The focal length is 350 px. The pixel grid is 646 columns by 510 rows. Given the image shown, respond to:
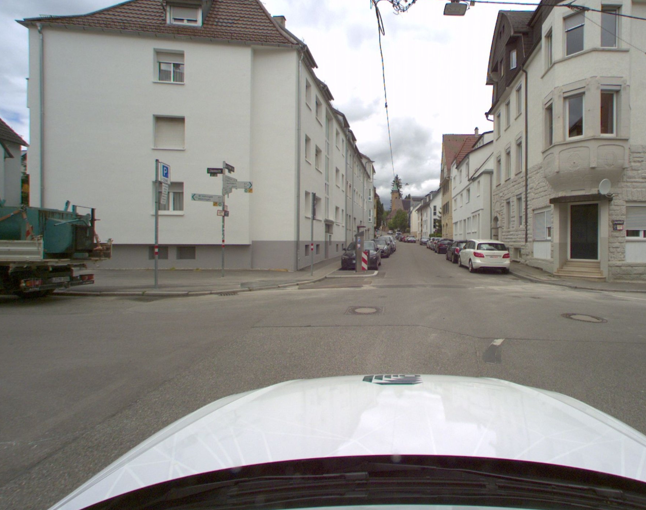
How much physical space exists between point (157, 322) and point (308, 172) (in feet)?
41.3

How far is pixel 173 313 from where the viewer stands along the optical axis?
7751 millimetres

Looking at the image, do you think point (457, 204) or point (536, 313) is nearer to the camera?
point (536, 313)

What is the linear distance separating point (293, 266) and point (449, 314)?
10256 millimetres

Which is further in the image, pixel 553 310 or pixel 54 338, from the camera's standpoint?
pixel 553 310

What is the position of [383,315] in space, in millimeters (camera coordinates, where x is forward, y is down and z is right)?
(6894, 1169, 1221)

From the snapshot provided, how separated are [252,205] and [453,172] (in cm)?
3357

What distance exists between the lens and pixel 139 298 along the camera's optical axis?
10048 millimetres

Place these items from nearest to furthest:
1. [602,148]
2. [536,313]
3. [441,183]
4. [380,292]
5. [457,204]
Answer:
[536,313]
[380,292]
[602,148]
[457,204]
[441,183]

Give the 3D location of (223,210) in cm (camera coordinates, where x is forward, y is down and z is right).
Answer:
(1622, -192, -412)

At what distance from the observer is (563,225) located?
13271 millimetres

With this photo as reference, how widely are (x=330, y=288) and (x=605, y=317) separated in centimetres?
706

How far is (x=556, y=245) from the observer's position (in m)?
13.3

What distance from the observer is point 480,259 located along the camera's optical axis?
585 inches

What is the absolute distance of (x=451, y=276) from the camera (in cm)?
1352

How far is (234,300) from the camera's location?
930 cm

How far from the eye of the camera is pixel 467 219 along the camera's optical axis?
3404cm

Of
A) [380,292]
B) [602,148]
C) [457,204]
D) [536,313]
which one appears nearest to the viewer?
[536,313]

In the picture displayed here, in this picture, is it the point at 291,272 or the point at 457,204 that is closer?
the point at 291,272

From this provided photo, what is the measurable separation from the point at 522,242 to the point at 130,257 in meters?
19.0

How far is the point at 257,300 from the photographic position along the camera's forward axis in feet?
30.1

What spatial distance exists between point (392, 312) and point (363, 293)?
2.65 meters

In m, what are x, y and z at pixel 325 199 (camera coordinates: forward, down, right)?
(21.82, -3.35, 0.28)
